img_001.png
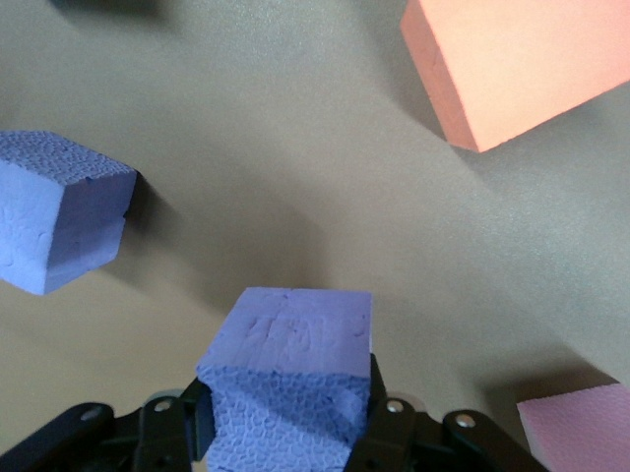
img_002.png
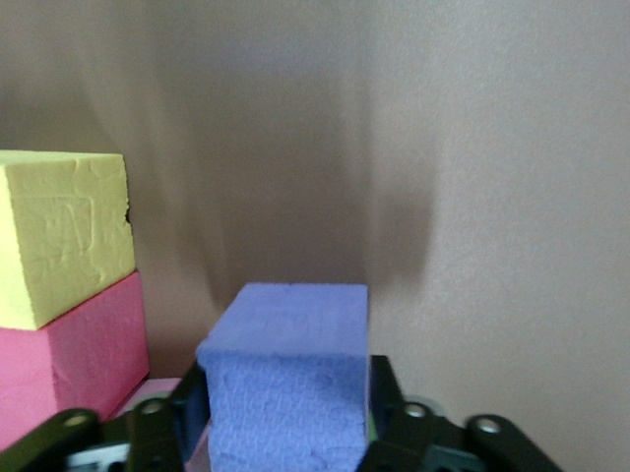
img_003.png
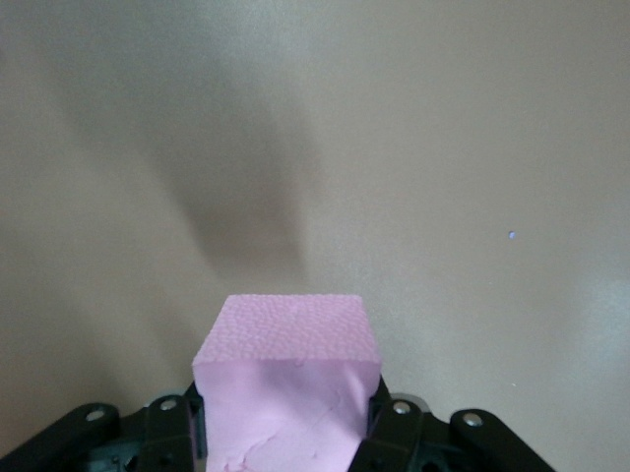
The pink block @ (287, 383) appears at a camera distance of 5 inches.
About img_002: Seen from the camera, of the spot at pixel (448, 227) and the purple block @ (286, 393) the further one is the spot at pixel (448, 227).
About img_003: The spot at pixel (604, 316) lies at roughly 12 inches from the camera.
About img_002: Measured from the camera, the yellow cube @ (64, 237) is 6 inches away.
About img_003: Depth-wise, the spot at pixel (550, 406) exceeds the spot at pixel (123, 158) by 3 inches.
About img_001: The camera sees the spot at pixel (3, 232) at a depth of 7 inches.
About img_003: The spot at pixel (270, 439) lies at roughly 5 inches from the camera.
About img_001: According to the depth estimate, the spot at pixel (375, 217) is 8 inches from the camera.
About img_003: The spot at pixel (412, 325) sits 11 inches from the camera.
